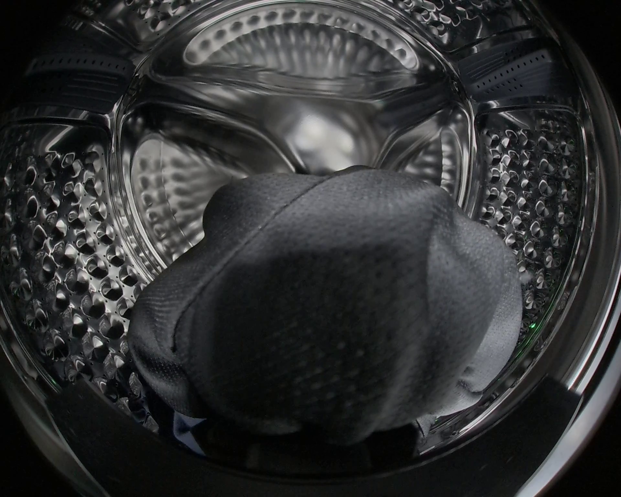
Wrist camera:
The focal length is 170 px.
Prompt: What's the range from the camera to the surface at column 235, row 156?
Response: approximately 139 mm

